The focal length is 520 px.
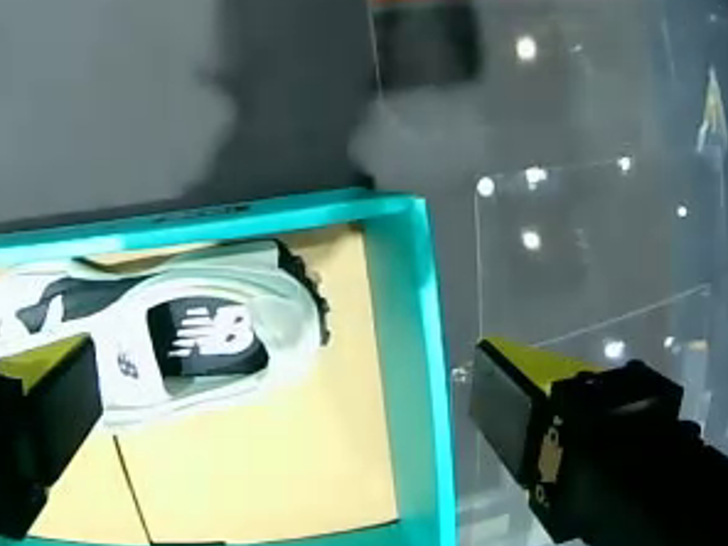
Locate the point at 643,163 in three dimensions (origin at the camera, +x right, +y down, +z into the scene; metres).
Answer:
(0.253, -0.084, 0.413)

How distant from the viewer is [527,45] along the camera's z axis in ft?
1.23

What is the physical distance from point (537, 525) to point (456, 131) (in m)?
0.39

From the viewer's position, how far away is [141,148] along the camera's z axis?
33.6cm

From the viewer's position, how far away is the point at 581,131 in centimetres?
39.5

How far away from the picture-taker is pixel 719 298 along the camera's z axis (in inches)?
18.25

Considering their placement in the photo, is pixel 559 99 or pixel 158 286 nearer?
pixel 158 286

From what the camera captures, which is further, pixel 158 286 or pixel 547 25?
pixel 547 25

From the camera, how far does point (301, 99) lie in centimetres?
35.0

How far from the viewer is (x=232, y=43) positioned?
333mm

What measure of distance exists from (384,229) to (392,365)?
0.10 metres

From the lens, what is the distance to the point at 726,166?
43.8 cm

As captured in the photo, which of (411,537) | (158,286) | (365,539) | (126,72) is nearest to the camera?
(158,286)

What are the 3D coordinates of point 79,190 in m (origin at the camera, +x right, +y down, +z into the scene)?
(-0.204, -0.052, 0.333)

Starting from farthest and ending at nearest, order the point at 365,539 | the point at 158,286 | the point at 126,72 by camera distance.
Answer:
1. the point at 365,539
2. the point at 126,72
3. the point at 158,286

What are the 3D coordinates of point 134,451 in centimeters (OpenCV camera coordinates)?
(-17.5, 15.1, 37.1)

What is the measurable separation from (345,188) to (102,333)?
0.638 ft

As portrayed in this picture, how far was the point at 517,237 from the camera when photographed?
39.9cm

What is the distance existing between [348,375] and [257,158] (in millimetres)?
174

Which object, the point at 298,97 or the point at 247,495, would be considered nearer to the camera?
the point at 298,97

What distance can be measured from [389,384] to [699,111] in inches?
15.26

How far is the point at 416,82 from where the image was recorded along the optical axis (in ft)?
1.19

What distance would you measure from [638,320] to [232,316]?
0.36 m
